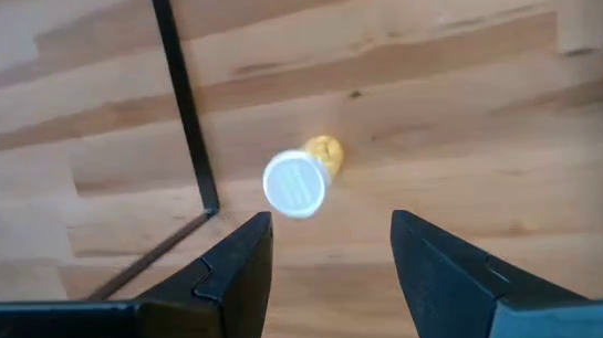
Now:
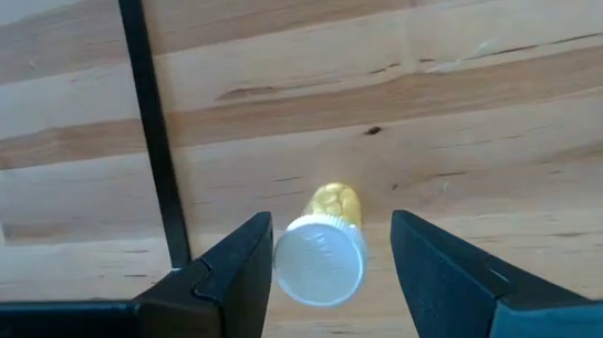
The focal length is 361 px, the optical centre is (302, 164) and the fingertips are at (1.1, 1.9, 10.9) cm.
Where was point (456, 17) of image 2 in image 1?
out of view
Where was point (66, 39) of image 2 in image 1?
[115, 32]
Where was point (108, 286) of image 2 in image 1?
[157, 227]
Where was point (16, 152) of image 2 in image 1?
[82, 124]
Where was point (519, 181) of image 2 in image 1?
[473, 130]
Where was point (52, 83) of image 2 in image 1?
[105, 68]
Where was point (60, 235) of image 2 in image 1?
[120, 188]
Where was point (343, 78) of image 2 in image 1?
[330, 53]
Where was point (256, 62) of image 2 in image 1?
[260, 43]
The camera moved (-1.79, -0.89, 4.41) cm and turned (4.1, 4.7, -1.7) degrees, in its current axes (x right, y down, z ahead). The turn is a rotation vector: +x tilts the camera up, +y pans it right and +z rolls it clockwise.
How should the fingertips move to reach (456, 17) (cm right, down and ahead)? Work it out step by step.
Same point in image 1: out of view, so can't triangulate
Depth ≈ 14.6 cm
Right of the camera = (x - centre x) * depth / focal length = (456 - 302) * 14.6 / 361 = 6.2 cm
Down from the camera = (y - centre y) * depth / focal length = (17 - 164) * 14.6 / 361 = -5.9 cm
Offset = (right, down, depth) - fingertips = (6.2, -5.9, 14.6) - (1.1, 1.9, 10.9) = (5.1, -7.8, 3.7) cm
If I closed now, would that point be between the fingertips? no
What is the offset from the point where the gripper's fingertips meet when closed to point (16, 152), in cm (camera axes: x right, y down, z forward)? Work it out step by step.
Same point in image 1: (82, 124)
Lens distortion: small
Without the rotation = (82, 124) rotated by (-4.1, -4.7, 1.7) degrees = (42, 141)
Disparity in x = 42 - 16 = 26 px
Pixels from centre = 42 - 302 = -260 px
Depth = (focal length * move right - pixels from centre * move ahead) / disparity = (361 * (-1.79) - (-260) * 4.41) / 26 = (-646.19 - (-1146.6)) / 26 = 500.41 / 26 = 19.2 cm
Right of the camera ≈ -15.4 cm
Down from the camera ≈ -0.7 cm
Offset = (right, down, depth) - fingertips = (-15.4, -0.7, 19.2) - (1.1, 1.9, 10.9) = (-16.5, -2.6, 8.3) cm
If I closed now, would that point be between the fingertips? no
